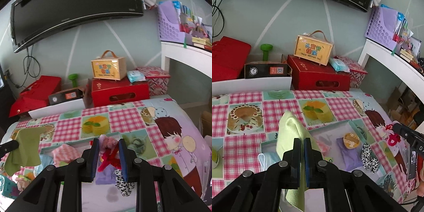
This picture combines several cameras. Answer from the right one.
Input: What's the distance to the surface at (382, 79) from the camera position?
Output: 122.4 centimetres.
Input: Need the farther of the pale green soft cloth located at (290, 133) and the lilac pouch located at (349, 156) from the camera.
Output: The lilac pouch.
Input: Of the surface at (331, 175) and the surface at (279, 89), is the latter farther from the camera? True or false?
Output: True.
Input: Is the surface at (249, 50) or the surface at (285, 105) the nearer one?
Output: The surface at (285, 105).
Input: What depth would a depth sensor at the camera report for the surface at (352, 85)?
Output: 79.3 centimetres.
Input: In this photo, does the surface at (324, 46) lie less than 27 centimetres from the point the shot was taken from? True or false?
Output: False.
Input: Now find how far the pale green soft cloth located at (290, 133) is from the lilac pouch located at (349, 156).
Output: 22.5 centimetres.
